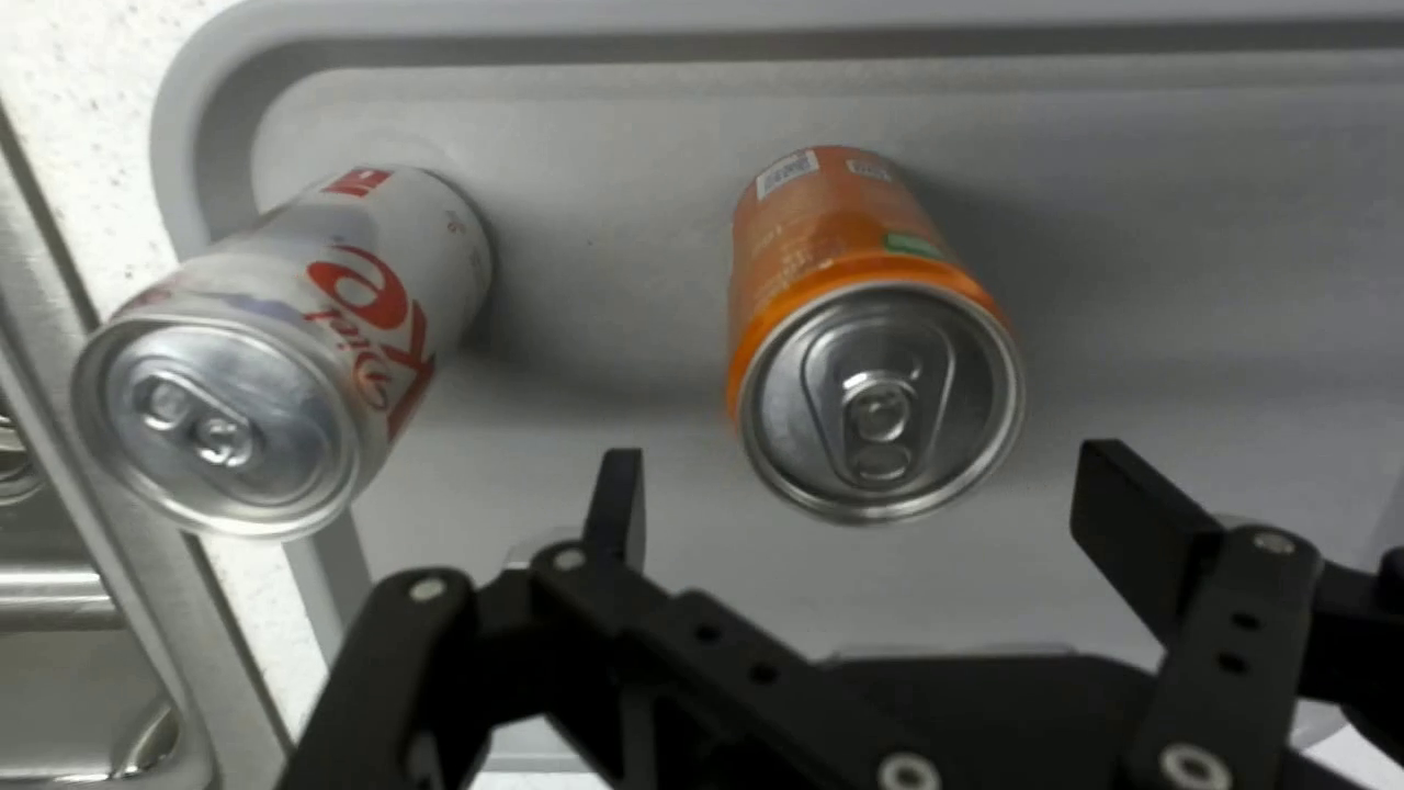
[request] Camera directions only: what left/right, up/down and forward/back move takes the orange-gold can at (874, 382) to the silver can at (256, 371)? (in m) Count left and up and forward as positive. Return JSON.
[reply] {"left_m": 0.114, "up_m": 0.002, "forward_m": 0.002}
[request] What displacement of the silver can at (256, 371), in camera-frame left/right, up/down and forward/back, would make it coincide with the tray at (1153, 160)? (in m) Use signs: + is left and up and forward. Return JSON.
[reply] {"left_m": -0.211, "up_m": 0.062, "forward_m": 0.081}
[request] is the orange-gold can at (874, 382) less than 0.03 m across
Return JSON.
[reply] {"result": false}
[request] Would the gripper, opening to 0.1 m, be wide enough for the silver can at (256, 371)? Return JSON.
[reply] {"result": true}
